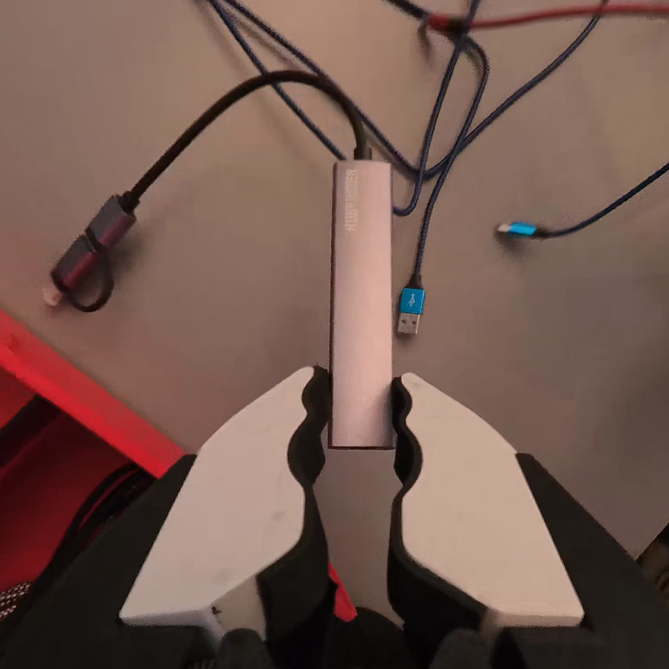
Give me the range from the camera to the point at (105, 423).
[A] 7.2 cm
[B] 2.1 cm
[C] 13.4 cm
[D] 3.9 cm
[C] 13.4 cm
From where this photo was taken, how far away is the point at (667, 302)?
[A] 63.5 cm
[B] 32.3 cm
[B] 32.3 cm
Is the gap between the camera and the point at (323, 50) smaller than 10 cm?
[A] Yes
[B] No
[B] No
depth from camera for the point at (372, 227)
[A] 15.9 cm
[B] 27.8 cm
[A] 15.9 cm
Checking: how far is the point at (577, 38) from my camera right now?
[A] 91.3 cm
[B] 17.2 cm
[C] 52.3 cm
[D] 30.0 cm
[D] 30.0 cm
